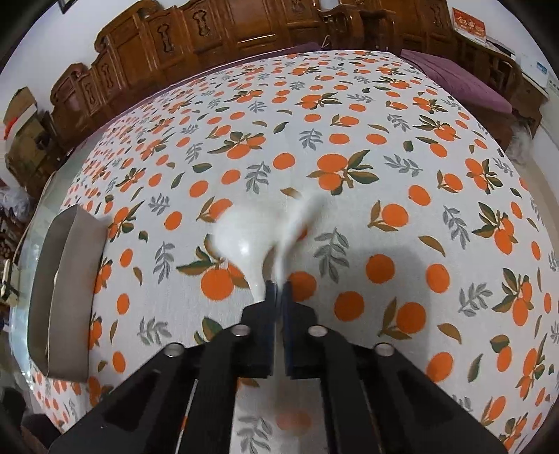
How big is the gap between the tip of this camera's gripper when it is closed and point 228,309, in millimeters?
38

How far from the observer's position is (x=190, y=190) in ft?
0.662

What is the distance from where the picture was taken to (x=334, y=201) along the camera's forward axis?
0.530ft

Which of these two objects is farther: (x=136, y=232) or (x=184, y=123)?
(x=184, y=123)

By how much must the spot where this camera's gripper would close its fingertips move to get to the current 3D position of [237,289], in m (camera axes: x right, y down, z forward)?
(-0.029, 0.001, 0.015)

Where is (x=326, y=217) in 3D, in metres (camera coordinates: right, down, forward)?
(0.035, -0.013, 0.156)

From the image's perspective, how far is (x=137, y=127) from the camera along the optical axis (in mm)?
354

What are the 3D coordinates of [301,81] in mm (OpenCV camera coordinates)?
(38, -248, 282)

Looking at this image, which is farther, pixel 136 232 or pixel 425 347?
pixel 136 232

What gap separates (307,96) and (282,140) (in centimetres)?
10.9

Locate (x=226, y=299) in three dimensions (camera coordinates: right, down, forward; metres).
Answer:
(-0.036, 0.044, 0.142)

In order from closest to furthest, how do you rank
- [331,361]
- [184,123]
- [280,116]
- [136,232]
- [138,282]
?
[331,361] → [138,282] → [136,232] → [280,116] → [184,123]

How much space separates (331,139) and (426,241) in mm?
131

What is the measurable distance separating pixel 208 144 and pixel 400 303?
0.254 meters

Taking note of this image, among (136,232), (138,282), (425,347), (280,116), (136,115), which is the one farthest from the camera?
(136,115)

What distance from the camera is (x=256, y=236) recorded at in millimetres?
145

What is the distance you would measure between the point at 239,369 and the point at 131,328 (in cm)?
14.3

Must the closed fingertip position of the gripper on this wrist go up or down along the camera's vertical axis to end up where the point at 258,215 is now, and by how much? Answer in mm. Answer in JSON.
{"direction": "up", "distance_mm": 51}

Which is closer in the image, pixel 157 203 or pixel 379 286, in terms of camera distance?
pixel 379 286

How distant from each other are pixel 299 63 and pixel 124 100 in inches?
49.79

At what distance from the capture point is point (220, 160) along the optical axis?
214mm

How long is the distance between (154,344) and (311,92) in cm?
34.7

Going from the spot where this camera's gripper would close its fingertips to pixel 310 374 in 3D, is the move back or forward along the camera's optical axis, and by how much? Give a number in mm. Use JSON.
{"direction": "back", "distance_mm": 63}

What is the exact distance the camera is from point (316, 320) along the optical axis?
89 mm

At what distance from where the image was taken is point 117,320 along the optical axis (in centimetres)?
14.9

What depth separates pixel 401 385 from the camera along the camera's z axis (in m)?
0.047

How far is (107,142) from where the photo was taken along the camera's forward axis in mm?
389
